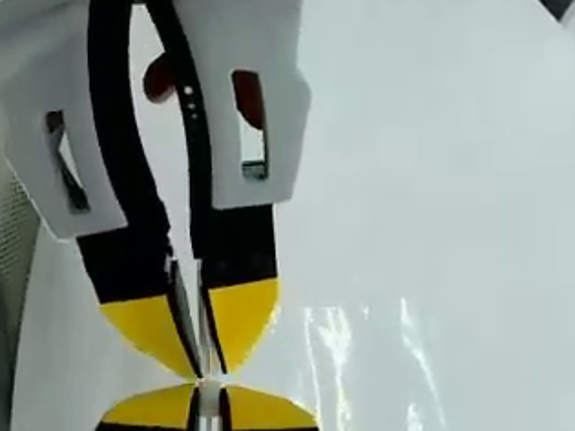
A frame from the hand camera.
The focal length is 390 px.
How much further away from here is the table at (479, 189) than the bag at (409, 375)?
about 10.6 cm
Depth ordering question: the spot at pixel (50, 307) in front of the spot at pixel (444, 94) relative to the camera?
yes
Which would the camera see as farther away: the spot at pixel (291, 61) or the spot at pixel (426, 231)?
the spot at pixel (426, 231)
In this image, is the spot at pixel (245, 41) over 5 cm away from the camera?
yes
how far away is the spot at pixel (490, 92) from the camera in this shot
about 44.0 cm
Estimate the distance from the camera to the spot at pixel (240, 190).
about 10.4 cm
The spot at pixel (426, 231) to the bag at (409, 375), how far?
about 11.1 cm
